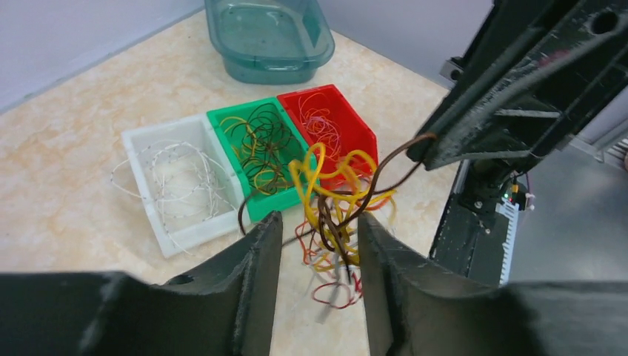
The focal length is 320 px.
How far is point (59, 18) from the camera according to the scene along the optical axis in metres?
0.539

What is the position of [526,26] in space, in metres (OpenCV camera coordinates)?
(0.083, -0.060, 0.126)

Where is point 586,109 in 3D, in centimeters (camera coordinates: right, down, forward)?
(12.3, -3.2, 14.5)

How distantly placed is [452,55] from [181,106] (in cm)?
66.5

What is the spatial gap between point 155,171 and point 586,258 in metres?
0.771

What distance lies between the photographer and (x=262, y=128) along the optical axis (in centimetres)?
52.6

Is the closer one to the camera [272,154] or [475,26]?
[272,154]

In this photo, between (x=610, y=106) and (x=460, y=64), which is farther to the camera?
(x=610, y=106)

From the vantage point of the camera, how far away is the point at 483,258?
535 mm

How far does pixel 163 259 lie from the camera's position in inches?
17.11

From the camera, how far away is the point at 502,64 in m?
0.125

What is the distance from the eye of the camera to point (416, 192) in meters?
0.594

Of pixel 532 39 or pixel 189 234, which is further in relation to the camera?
pixel 189 234

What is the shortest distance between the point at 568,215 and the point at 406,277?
2.444ft

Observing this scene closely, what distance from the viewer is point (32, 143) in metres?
0.490

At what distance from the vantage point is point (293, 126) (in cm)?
51.2

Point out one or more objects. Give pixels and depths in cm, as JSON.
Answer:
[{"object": "table", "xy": [59, 200], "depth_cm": 45.0}]

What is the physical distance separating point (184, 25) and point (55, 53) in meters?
0.264
